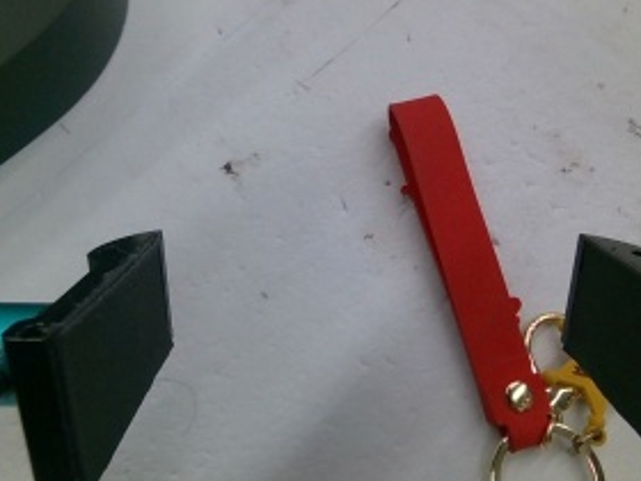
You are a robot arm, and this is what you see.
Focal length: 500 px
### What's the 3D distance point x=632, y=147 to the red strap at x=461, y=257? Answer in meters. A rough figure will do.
0.09 meters.

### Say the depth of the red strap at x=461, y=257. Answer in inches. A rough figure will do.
6 inches.

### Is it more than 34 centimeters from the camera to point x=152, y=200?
No.

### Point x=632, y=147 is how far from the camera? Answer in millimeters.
176 millimeters.

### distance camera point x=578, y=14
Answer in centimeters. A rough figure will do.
20 centimeters.

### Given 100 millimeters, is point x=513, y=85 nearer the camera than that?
No.

